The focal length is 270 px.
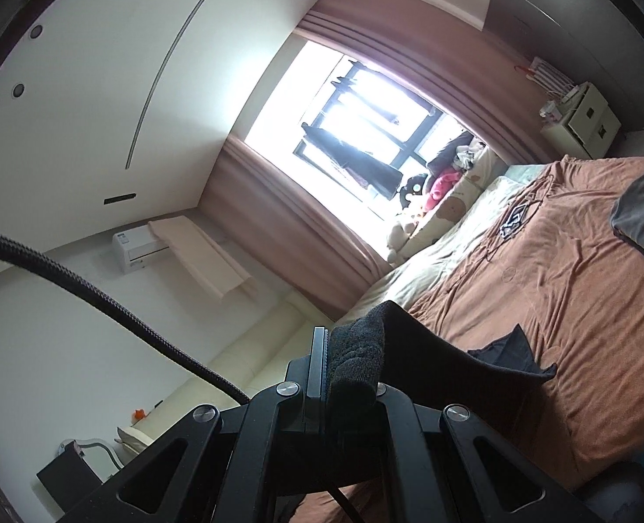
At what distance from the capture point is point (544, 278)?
0.401 meters

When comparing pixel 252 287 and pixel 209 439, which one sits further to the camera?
pixel 252 287

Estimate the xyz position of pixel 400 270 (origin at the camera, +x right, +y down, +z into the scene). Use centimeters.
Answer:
(52.4, 5.6, 177.4)

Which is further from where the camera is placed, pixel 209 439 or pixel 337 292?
pixel 337 292

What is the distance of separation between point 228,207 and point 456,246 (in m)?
2.115

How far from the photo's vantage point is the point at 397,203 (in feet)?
7.743

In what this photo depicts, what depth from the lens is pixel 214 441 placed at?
61 mm

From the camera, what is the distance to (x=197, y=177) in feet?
7.871

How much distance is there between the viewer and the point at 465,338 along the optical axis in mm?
563

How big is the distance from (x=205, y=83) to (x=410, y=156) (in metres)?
1.794

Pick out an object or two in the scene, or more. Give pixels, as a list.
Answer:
- white nightstand (582,123)
- orange quilt (573,303)

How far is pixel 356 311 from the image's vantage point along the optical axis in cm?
187.1

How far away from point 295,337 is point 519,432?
2002 mm

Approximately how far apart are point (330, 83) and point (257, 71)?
0.733 m

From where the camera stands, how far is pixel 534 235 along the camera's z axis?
1.725ft

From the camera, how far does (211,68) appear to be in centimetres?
145.3

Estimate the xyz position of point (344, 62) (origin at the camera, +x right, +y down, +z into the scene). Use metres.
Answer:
(0.199, -1.884, 2.069)

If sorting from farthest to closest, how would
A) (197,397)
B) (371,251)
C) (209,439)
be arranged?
(371,251), (197,397), (209,439)
